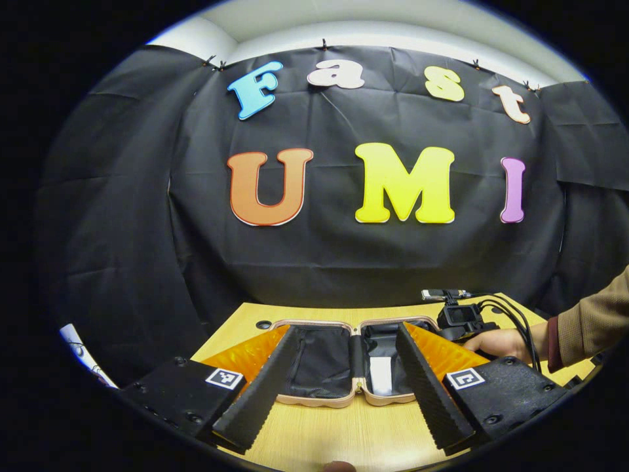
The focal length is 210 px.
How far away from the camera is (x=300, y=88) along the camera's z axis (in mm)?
592

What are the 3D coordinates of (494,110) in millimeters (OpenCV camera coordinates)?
(702, -616, 454)

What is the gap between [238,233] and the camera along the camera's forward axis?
0.659m

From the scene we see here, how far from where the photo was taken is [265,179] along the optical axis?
24.98 inches

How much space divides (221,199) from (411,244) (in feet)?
2.104

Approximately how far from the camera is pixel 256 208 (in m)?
0.644

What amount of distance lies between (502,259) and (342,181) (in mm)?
681

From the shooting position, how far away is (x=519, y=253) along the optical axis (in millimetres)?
514

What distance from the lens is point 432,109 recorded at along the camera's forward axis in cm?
52.5

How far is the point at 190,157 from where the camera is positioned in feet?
2.062

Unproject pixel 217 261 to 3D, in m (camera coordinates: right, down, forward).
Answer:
(-0.349, 0.101, 0.679)

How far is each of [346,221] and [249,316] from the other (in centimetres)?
45.8

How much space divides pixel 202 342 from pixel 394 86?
131.7 centimetres

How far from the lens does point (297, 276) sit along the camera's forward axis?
0.649 meters
